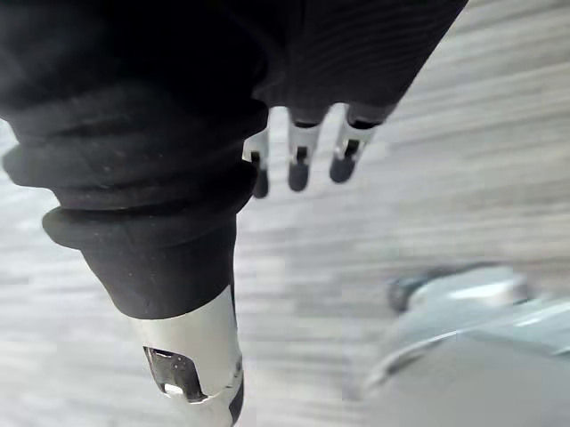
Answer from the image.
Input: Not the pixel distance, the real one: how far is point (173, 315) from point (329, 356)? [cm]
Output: 62.6 centimeters or so.
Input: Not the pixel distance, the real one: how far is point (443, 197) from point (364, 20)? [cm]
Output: 57.6 centimeters or so.
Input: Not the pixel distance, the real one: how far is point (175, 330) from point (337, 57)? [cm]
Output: 8.7 centimeters or so.
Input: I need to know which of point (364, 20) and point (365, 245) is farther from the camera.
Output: Looks like point (365, 245).
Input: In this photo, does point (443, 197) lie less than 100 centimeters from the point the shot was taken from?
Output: yes
